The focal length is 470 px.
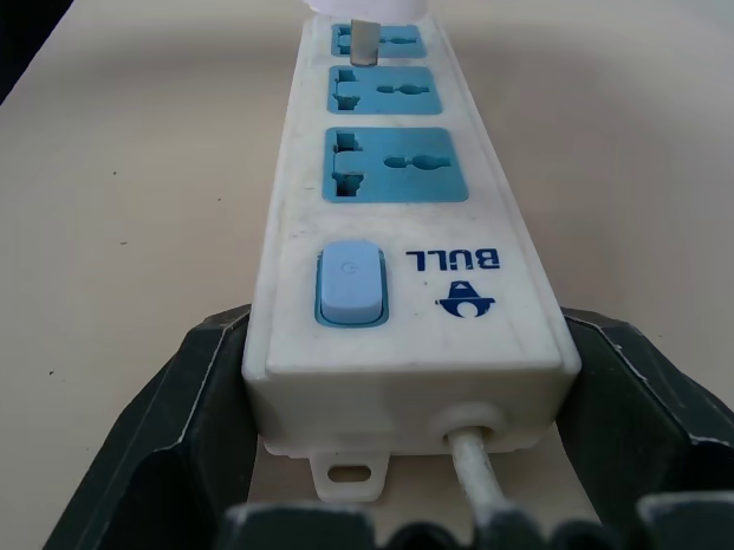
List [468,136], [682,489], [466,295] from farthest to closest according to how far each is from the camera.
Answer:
[468,136] → [466,295] → [682,489]

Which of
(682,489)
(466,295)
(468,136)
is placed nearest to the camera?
(682,489)

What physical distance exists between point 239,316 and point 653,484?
2.68 inches

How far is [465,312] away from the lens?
79mm

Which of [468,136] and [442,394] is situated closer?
[442,394]

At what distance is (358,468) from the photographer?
95 mm

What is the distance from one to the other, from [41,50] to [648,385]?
11.63 inches

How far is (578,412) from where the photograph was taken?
77mm

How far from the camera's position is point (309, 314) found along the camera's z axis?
3.07 inches

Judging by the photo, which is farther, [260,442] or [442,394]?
[260,442]

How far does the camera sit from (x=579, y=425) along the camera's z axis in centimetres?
7.6

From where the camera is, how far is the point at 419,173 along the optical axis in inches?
4.22

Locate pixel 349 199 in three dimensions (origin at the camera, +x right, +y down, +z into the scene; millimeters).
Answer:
(-4, -16, 100)

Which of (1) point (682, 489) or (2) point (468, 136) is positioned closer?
(1) point (682, 489)

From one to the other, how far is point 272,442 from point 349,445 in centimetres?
1.4

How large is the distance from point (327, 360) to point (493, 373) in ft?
0.085

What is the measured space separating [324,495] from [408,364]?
4.1 centimetres

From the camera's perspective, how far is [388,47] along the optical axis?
0.154m

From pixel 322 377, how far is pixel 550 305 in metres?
0.041

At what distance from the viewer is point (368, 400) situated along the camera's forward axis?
0.076 m

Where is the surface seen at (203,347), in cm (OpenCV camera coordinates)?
(-2.5, 1.1, 7.3)

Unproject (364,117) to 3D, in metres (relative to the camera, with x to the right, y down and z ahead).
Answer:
(-0.001, -0.042, 0.124)

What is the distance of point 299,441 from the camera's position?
8.3 centimetres
